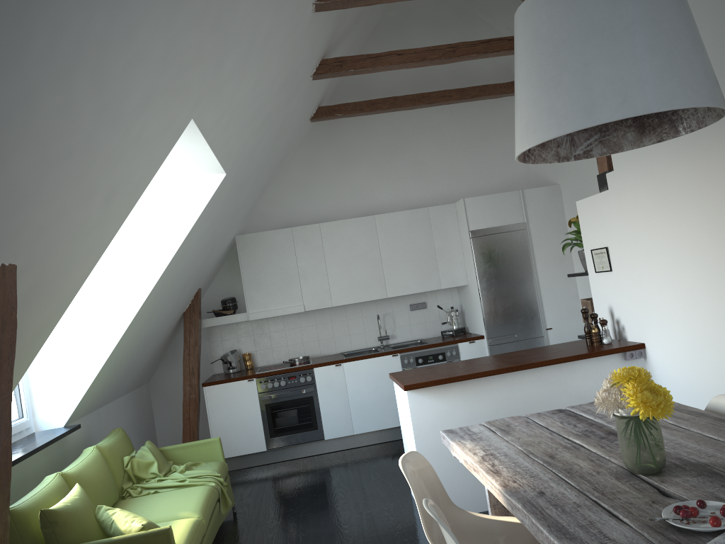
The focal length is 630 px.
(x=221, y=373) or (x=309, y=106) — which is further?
(x=221, y=373)

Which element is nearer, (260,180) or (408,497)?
(408,497)

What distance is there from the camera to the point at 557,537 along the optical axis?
1.80 meters

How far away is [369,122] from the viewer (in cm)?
730

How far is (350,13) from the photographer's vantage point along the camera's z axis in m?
5.55

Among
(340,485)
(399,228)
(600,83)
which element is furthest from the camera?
(399,228)

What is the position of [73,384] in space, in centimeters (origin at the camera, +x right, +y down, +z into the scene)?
(-207, 81, 449)

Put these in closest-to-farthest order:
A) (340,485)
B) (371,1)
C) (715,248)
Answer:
1. (715,248)
2. (371,1)
3. (340,485)

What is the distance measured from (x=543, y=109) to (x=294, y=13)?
92.2 inches

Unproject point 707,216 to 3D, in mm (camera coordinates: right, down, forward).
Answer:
(1881, -303, 3421)

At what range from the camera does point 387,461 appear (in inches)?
226

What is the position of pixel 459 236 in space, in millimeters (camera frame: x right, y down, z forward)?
(1064, -383, 6860)

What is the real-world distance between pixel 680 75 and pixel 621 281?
2.78 meters

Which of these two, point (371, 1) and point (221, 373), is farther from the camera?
point (221, 373)

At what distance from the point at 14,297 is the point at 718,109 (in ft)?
8.48

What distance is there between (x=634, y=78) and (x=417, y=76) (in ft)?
18.9

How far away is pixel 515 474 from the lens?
239 cm

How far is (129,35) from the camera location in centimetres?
215

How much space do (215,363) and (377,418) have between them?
1.95m

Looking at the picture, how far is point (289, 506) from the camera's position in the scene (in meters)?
4.90

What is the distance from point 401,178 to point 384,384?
2.41 meters

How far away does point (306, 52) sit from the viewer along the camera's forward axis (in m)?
4.79

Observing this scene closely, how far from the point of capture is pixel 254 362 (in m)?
7.04
